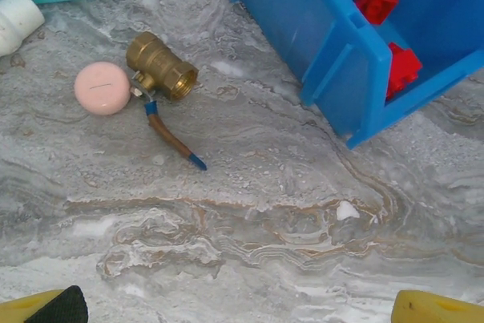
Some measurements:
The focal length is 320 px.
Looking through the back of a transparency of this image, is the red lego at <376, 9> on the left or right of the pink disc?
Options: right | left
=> left
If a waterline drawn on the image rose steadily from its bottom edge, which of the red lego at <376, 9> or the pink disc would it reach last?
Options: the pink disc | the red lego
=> the red lego
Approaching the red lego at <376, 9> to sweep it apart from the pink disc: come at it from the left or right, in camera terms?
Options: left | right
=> left
